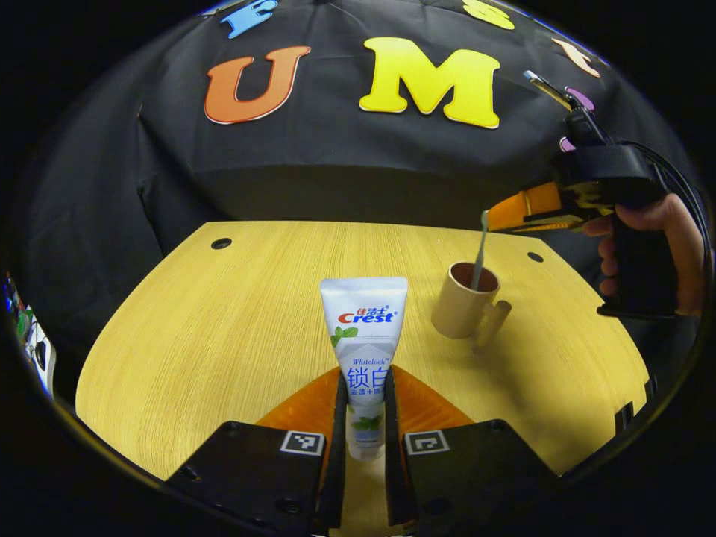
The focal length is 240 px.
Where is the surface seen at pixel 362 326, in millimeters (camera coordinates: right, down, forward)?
(2, 31, 109)

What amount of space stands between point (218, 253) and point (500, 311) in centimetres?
48.4

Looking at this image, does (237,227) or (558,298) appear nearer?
(558,298)

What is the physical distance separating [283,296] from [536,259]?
58.2 cm

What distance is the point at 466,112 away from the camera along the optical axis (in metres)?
0.404

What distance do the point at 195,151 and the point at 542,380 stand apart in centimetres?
86.2

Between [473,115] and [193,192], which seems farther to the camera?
[193,192]

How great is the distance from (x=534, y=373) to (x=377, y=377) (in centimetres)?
25.8

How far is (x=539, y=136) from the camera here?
393 mm

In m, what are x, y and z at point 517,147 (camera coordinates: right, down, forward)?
(0.407, -0.363, 0.431)

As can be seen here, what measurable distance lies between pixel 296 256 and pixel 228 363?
0.842ft

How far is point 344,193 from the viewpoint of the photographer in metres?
0.526

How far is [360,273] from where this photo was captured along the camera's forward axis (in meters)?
0.394

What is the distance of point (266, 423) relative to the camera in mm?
76

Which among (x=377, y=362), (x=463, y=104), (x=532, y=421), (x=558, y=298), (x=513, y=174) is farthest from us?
(x=513, y=174)

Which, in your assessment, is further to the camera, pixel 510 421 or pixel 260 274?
pixel 260 274

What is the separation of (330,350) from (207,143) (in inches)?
23.80

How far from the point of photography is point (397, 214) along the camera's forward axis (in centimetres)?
55.9

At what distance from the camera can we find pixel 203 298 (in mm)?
307

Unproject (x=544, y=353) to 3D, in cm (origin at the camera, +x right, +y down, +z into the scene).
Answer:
(26.9, 14.0, 24.3)

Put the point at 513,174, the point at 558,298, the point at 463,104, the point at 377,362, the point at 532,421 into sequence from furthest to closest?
1. the point at 513,174
2. the point at 463,104
3. the point at 558,298
4. the point at 532,421
5. the point at 377,362

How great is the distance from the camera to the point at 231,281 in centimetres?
34.9

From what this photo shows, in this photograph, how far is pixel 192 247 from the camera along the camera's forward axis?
0.426 m
